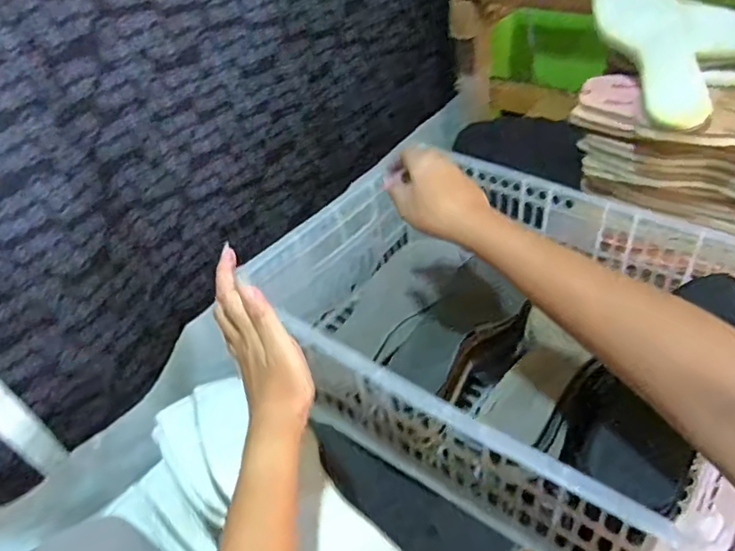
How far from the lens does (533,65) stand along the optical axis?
1.23 meters

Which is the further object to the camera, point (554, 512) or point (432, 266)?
point (432, 266)

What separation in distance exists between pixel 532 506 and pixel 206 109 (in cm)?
56.0

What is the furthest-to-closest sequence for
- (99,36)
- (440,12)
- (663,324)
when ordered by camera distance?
(440,12)
(99,36)
(663,324)

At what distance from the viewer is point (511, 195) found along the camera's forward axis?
646 millimetres

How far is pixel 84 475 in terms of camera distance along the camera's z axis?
0.65m

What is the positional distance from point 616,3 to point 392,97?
1.539ft

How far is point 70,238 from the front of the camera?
22.46 inches

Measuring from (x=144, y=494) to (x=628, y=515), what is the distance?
15.42 inches

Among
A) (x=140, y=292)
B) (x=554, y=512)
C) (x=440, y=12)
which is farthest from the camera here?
(x=440, y=12)

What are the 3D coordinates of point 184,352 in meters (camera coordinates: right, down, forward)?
(-0.226, 0.096, 0.721)

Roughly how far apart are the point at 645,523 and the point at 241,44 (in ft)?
2.13

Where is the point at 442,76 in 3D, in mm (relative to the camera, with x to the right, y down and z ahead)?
(136, -355, 1046)

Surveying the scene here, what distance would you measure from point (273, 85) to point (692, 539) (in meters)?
0.68

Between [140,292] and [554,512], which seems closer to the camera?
[554,512]

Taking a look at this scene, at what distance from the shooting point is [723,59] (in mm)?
564

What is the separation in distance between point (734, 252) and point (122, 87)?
2.041ft

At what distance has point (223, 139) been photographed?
28.89 inches

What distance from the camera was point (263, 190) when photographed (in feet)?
2.68

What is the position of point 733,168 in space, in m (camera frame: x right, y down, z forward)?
(0.336, -0.097, 0.517)

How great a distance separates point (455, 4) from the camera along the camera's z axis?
0.91 metres

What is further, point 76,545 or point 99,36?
point 99,36

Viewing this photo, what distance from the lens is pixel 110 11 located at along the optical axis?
1.899 ft
